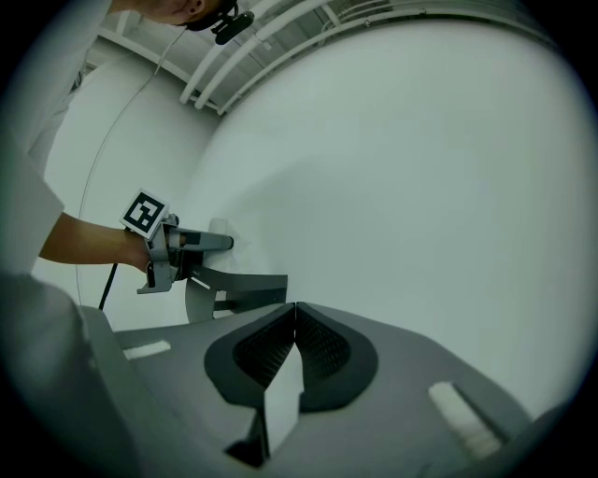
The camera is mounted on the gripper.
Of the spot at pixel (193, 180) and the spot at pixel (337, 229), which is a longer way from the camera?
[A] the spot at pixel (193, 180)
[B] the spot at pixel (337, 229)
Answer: [A]
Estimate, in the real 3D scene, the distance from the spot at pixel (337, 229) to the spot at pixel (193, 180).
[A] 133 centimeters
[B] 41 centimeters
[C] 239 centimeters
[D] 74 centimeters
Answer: [A]
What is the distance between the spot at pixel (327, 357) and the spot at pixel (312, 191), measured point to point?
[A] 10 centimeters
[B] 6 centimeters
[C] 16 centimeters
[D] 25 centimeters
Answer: [D]
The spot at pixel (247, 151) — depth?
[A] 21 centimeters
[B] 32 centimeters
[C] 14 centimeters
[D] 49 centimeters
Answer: [D]
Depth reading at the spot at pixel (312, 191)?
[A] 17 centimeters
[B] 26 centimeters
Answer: [B]
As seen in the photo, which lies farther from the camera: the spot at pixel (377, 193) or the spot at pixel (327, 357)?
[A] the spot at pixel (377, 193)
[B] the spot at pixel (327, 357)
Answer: [A]
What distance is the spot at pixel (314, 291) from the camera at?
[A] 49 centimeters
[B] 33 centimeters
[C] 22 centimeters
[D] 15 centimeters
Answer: [C]
